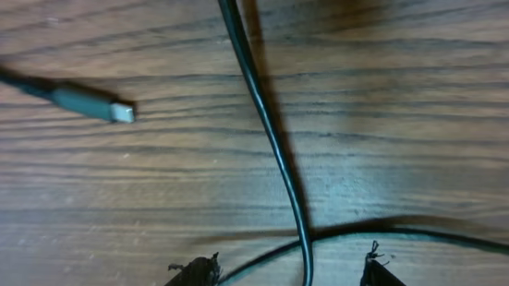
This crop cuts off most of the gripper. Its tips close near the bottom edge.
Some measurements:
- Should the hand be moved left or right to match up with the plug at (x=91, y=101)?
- Left
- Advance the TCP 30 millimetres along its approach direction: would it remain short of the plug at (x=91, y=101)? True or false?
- True
